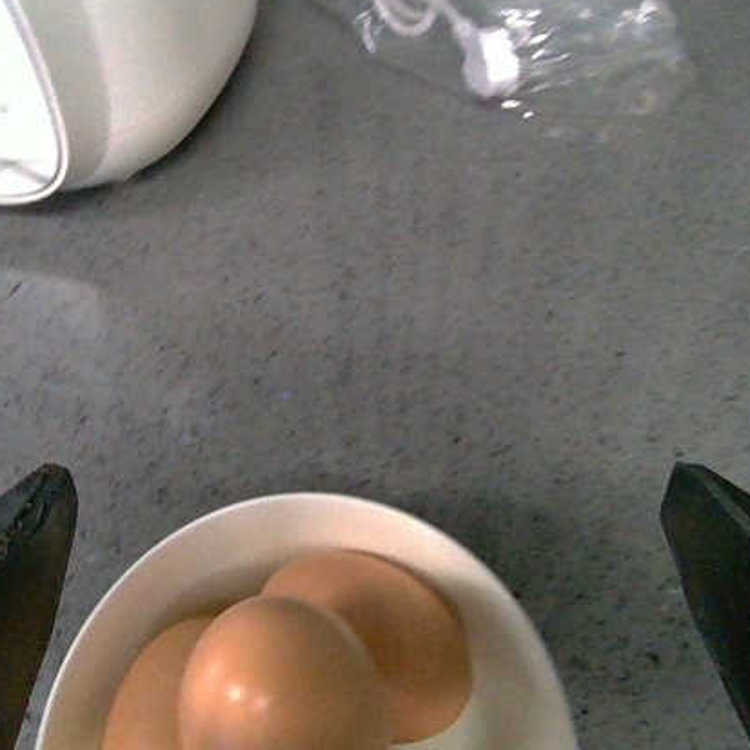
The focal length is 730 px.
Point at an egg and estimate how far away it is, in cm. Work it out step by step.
Position in the image: (409, 627)
Edge pixels: (314, 552), (460, 714)
Apparent span = sqrt((460 - 314)^2 + (714 - 552)^2) = 218 px
Actual span ≈ 5.2 cm
Depth = focal length * actual span / apparent span = 730 * 5.2 / 218 = 17.4 cm
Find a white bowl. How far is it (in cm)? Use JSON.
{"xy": [215, 560], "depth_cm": 19.0}
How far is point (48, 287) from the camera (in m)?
0.32
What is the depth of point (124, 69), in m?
0.29
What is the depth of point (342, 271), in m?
0.31
